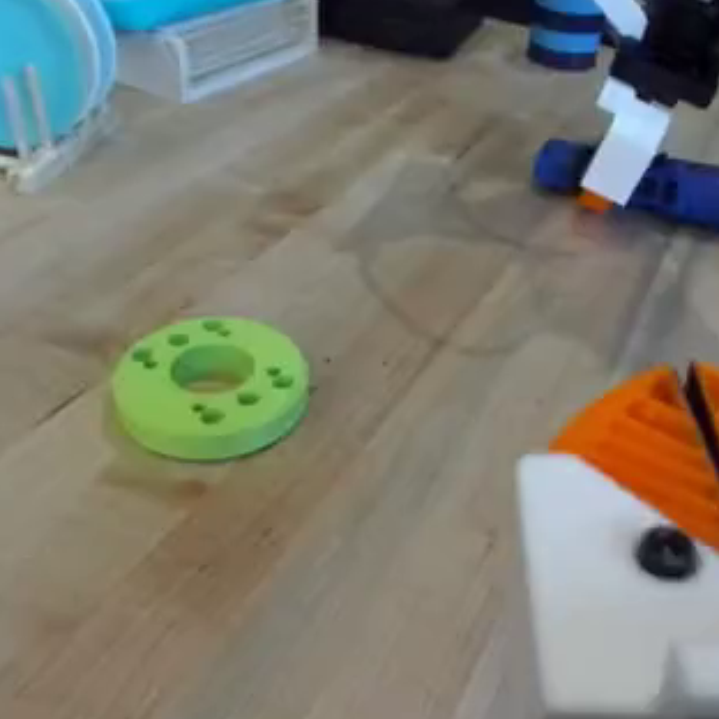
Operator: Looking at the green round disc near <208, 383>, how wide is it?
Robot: 8.6 cm
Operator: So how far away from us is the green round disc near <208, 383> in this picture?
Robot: 41.0 cm
